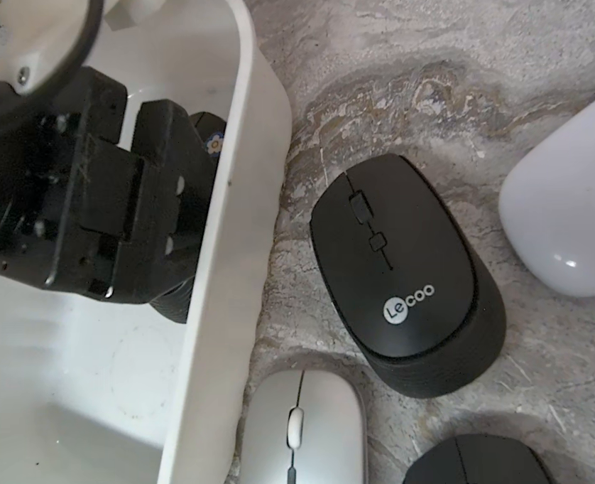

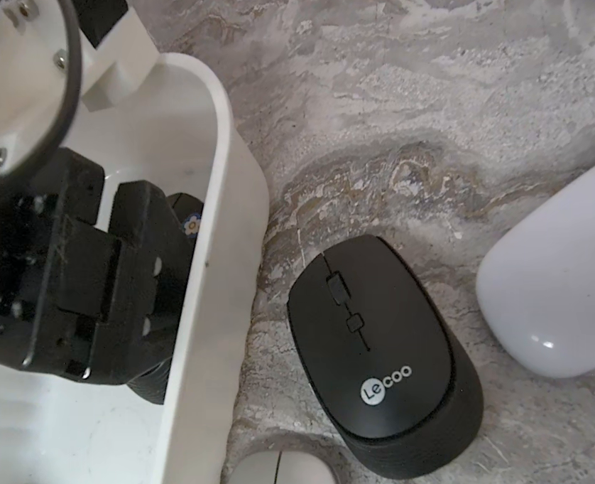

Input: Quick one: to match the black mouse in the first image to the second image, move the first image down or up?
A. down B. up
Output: A.
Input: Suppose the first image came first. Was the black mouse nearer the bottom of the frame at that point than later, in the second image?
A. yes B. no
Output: B.
